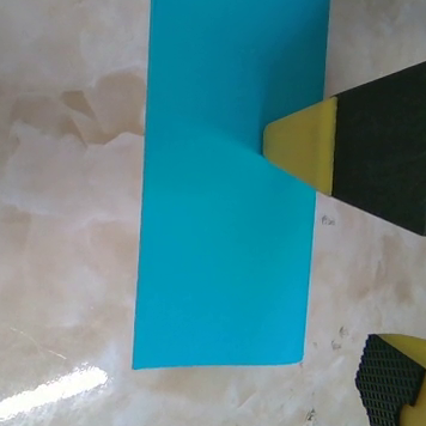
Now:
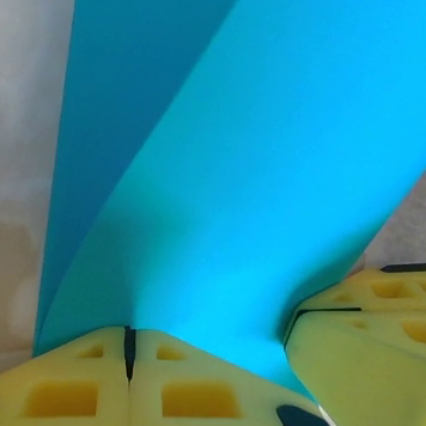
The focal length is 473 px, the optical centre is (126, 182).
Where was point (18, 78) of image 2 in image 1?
[140, 21]
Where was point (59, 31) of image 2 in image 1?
[151, 7]
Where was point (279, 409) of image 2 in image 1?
on the gripper
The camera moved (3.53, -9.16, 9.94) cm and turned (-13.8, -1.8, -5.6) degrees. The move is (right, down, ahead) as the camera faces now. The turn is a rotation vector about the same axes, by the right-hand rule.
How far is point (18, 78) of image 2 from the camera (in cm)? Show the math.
In image 1: (140, 21)
Lens distortion: small
Corrected for the turn = (140, 21) rotated by (13.8, 1.8, 5.6) degrees = (181, -117)
Disparity in y = -117 - 78 = -195 px
Pixels from centre = -117 - 182 = -299 px
Depth = (focal length * move down - pixels from centre * move ahead) / disparity = (473 * (-9.16) - (-299) * 9.94) / (-195) = (-4332.68 - (-2972.06)) / (-195) = -1360.62 / (-195) = 7.0 cm
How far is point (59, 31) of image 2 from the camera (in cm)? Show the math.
In image 1: (151, 7)
Lens distortion: small
Corrected for the turn = (151, 7) rotated by (13.8, 1.8, 5.6) degrees = (196, -134)
Disparity in y = -134 - 31 = -165 px
Pixels from centre = -134 - 182 = -316 px
Depth = (focal length * move down - pixels from centre * move ahead) / disparity = (473 * (-9.16) - (-316) * 9.94) / (-165) = (-4332.68 - (-3141.04)) / (-165) = -1191.64 / (-165) = 7.2 cm
